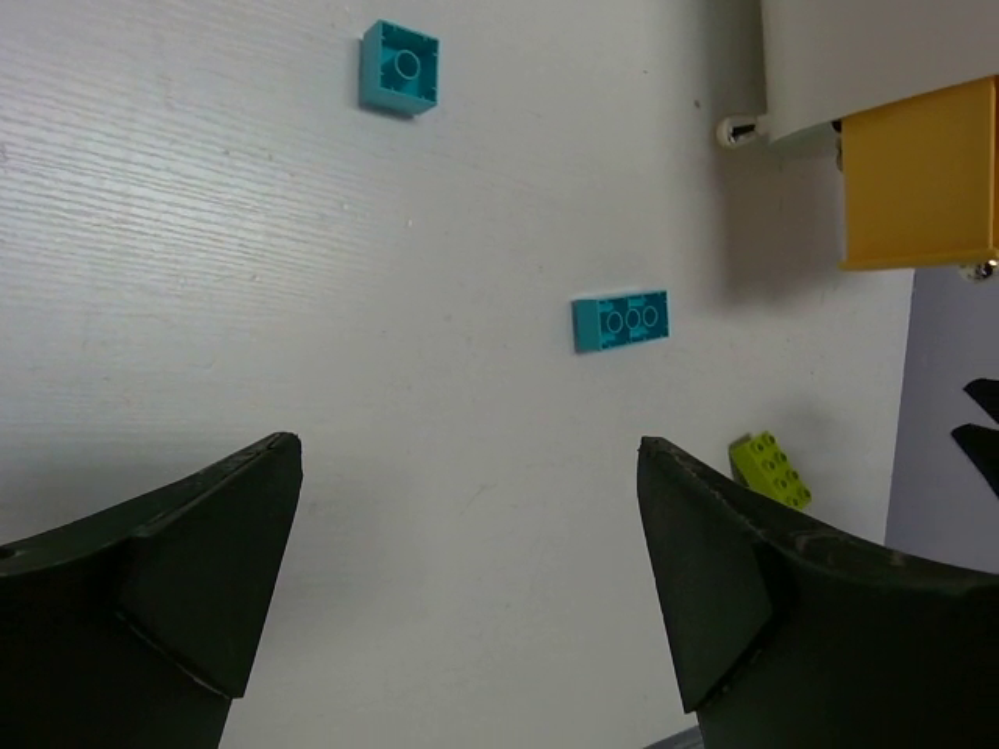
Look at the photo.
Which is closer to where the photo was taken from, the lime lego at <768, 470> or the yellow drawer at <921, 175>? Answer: yellow drawer
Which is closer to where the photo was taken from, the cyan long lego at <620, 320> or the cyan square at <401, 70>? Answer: cyan square
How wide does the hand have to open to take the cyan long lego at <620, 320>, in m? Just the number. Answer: 0.031
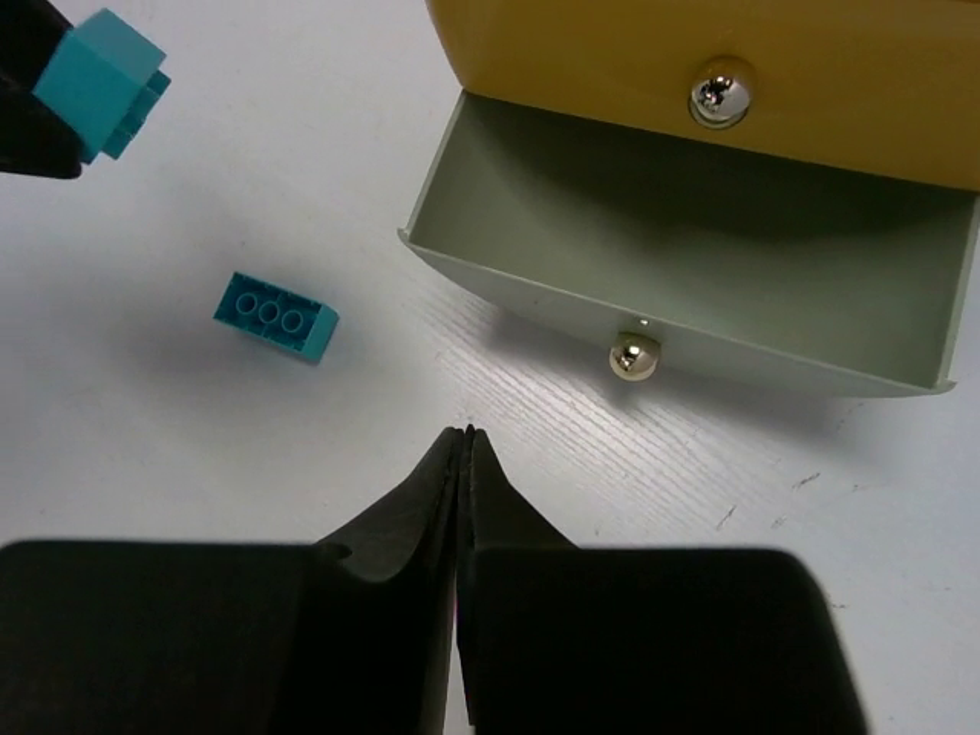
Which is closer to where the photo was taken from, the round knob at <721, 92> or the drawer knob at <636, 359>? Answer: round knob
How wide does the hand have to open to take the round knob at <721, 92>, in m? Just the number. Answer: 0.020
